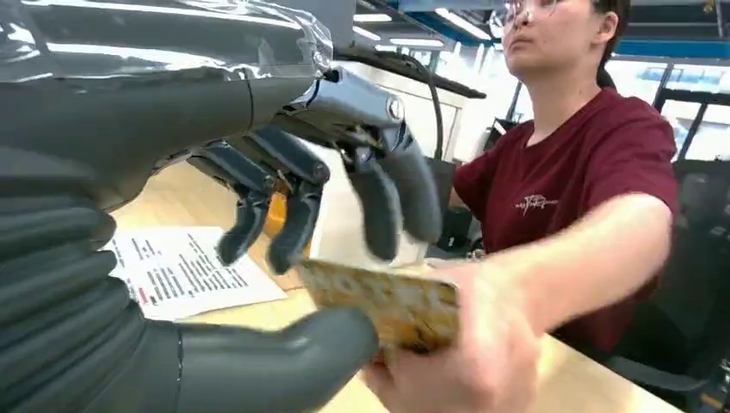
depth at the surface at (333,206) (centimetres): 44
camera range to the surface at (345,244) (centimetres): 46
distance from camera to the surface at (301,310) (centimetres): 39
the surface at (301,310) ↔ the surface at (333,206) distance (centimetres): 12
